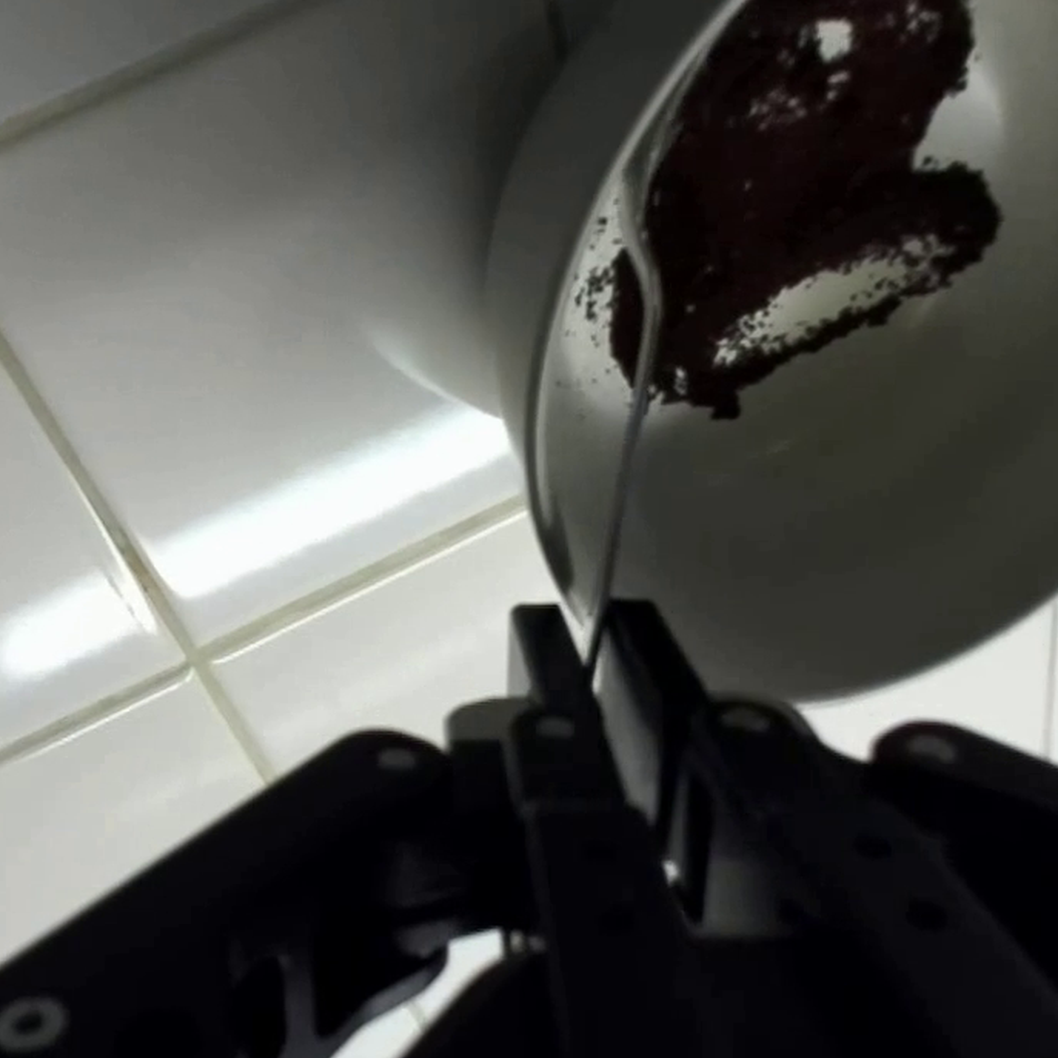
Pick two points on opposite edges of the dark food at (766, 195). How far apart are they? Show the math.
True span ≈ 6.7 cm
Opposite edges: (649, 202), (984, 184)
Span in the image = √((984 − 649)² + (202 − 184)²) = 335 px
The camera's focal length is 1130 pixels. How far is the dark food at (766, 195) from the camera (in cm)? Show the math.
Depth = focal length × true span / span in the image = 1130 × 6.7 / 335 = 22.6 cm
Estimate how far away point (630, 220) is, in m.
0.212
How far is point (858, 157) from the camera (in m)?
0.215
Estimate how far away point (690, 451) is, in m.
0.239
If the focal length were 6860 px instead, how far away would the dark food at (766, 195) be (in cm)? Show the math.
Depth = focal length × true span / span in the image = 6860 × 6.7 / 335 = 137.2 cm
